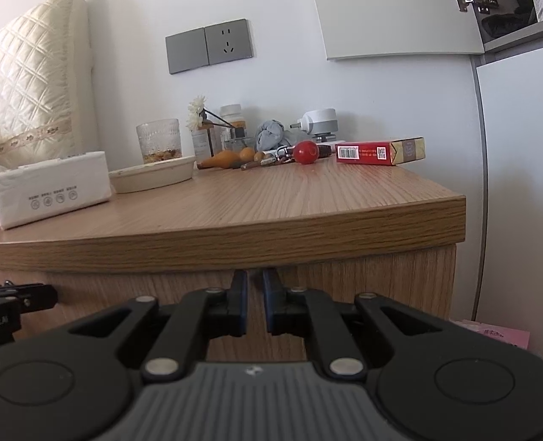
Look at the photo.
### In terms of distance from the camera, does the surface at x=460, y=79 exceed the surface at x=407, y=286?
[A] Yes
[B] No
[A] Yes

### distance from camera to the surface at x=221, y=232?
[A] 74 mm
[B] 155 mm
[C] 35 mm
[D] 325 mm
[B] 155 mm

### Tell me the distance from the viewpoint to the surface at x=277, y=1.
[A] 143 mm
[B] 270 mm
[C] 76 mm
[D] 508 mm
[D] 508 mm

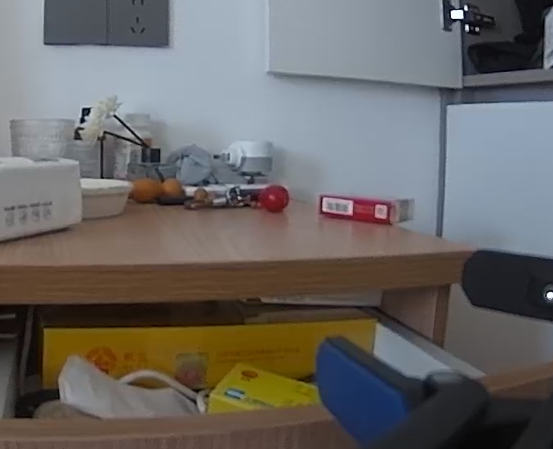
### In terms of distance from the camera, does the surface at x=387, y=233 exceed the surface at x=18, y=438?
[A] No
[B] Yes
[B] Yes

### distance from camera to the surface at x=52, y=394?
[A] 363 mm
[B] 223 mm
[C] 137 mm
[A] 363 mm

### Tell me the distance from the viewpoint to the surface at x=365, y=284.
[A] 416 mm
[B] 826 mm
[C] 586 mm
[A] 416 mm

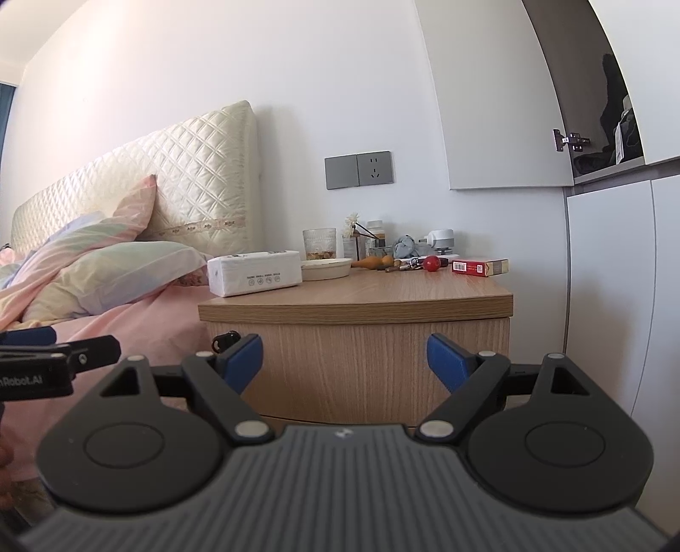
### In terms of distance from the camera, does the surface at x=257, y=96 exceed the surface at x=339, y=365?
[A] No
[B] Yes
[B] Yes

### distance from camera to the surface at x=268, y=278?
[A] 837 mm
[B] 147 mm
[C] 262 mm
[D] 468 mm
[D] 468 mm

### Tell me the distance from the viewpoint to the surface at x=267, y=108.
[A] 1328 mm
[B] 305 mm
[C] 498 mm
[D] 813 mm
[D] 813 mm

